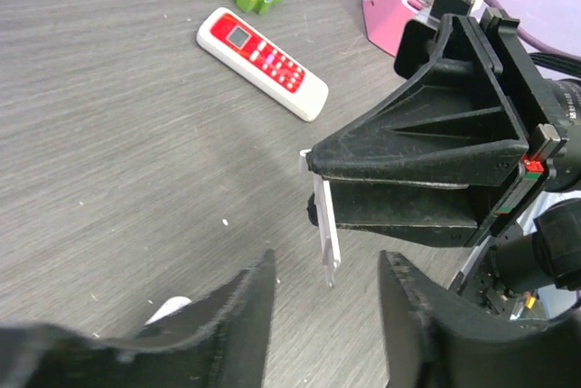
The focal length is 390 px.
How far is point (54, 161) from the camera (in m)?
0.254
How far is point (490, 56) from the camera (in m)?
0.177
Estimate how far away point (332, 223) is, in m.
0.145
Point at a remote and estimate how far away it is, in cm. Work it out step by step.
Location: (229, 39)
Edge pixels: (205, 20), (321, 108)
Size in pixels = √((321 − 205)² + (108 − 20)²) = 146 px
True size ≈ 13.5 cm
Depth = focal length × true size / size in pixels = 390 × 13.5 / 146 = 36.1 cm
